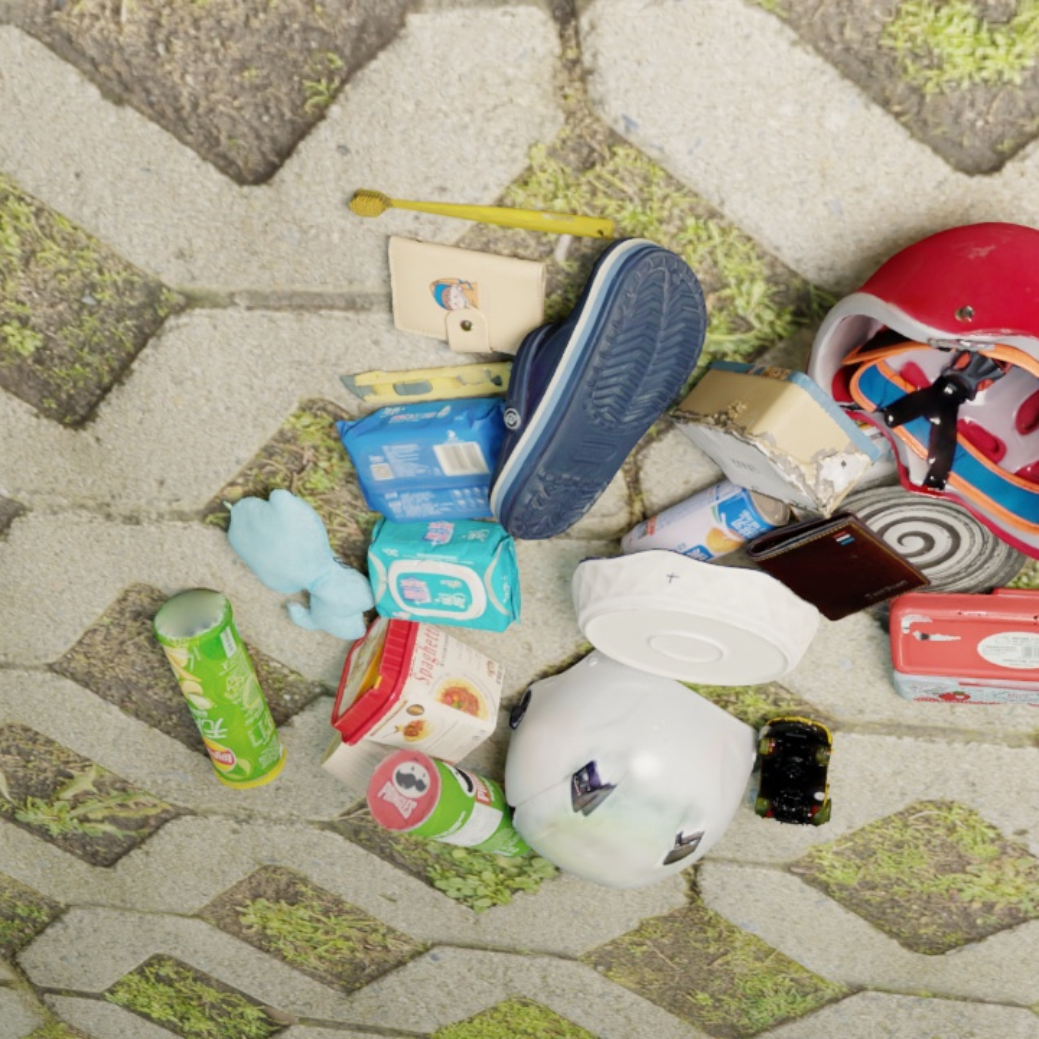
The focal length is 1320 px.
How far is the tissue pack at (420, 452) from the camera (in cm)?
105.7
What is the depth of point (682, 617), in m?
1.050
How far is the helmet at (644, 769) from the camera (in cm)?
121.7
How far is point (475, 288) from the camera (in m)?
0.963
